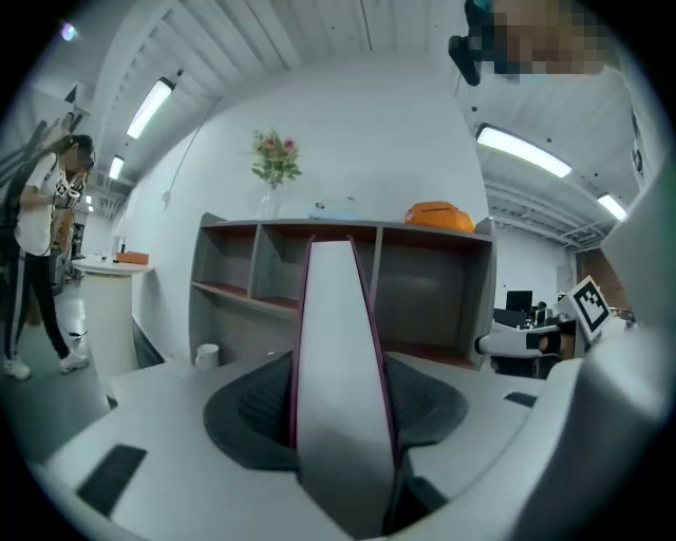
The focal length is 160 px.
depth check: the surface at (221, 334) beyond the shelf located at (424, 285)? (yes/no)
yes
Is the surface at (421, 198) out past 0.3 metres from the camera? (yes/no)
yes
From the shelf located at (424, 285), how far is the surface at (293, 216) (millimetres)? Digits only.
465
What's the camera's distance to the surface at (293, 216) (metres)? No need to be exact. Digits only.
0.52
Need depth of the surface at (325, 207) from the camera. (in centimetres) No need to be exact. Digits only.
38
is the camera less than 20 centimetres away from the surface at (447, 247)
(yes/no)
no
